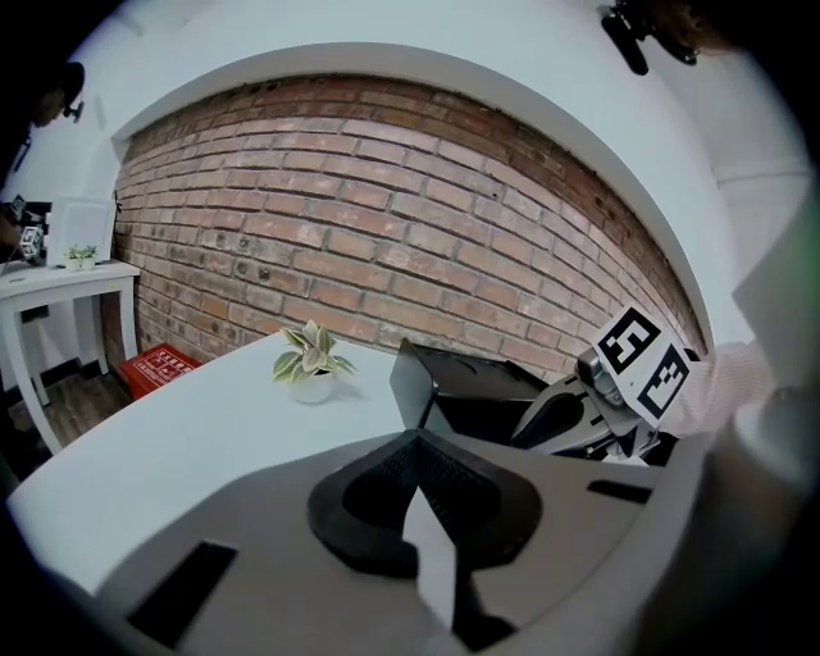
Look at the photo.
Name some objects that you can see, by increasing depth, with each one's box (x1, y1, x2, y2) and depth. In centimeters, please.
1. potted plant: [273, 320, 355, 404], 17.3 cm
2. black box: [391, 338, 547, 445], 18.2 cm

